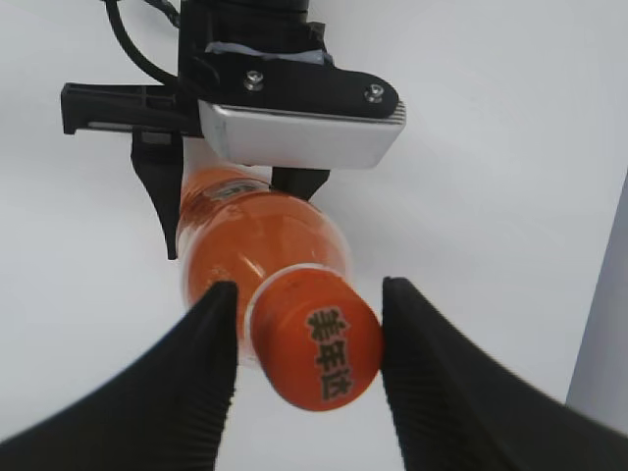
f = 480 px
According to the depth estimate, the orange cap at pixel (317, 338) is 4 inches from the camera.
